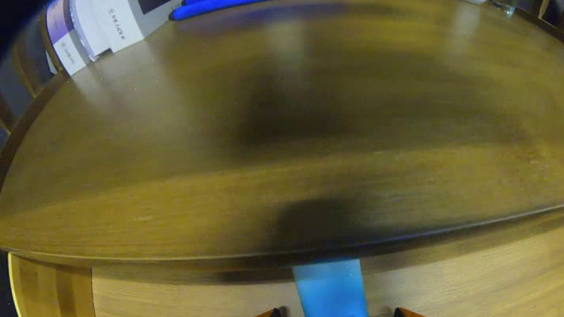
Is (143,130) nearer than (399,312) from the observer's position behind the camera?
No

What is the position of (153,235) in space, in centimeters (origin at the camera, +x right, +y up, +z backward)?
(-10.7, -6.4, -18.2)

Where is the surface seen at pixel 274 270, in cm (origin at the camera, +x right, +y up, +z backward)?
(-0.7, -8.2, -15.2)

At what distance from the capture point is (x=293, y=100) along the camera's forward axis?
0.755 feet

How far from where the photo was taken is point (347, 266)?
113 millimetres

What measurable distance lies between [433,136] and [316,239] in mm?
136

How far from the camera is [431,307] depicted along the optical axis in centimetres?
11.5

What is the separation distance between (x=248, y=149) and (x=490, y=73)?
29.0cm

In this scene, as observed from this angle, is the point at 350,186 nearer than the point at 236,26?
Yes

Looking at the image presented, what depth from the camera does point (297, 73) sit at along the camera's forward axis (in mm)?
250

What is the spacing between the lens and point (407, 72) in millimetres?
232

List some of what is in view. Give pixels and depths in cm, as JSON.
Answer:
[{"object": "drawer", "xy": [503, 291], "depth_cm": 10.6}, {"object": "counter", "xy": [313, 133], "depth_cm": 20.7}]

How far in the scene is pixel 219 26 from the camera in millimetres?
344

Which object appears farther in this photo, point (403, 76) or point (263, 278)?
point (403, 76)

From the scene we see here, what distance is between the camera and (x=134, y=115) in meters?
0.27

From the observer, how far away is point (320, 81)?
0.24m

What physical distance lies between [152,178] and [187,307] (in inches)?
5.03

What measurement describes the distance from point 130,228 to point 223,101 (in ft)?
0.51
